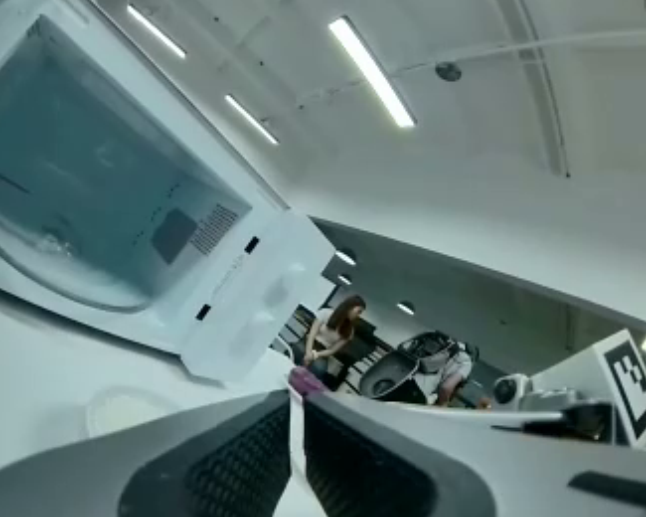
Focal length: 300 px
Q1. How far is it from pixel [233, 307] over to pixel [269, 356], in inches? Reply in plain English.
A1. A straight line from pixel [233, 307] to pixel [269, 356] would be 14.0 inches long.

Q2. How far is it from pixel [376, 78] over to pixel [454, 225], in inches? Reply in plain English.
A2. A straight line from pixel [376, 78] to pixel [454, 225] would be 72.6 inches long.

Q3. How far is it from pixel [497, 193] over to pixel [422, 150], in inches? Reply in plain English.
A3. A straight line from pixel [497, 193] to pixel [422, 150] would be 53.2 inches long.

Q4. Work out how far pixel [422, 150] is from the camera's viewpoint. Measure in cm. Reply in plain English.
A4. Measured from the camera, pixel [422, 150] is 405.4 centimeters away.

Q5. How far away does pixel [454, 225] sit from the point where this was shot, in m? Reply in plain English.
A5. From the lens, pixel [454, 225] is about 3.354 meters away.

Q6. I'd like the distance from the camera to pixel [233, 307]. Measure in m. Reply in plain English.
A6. Pixel [233, 307] is at a depth of 0.347 meters.

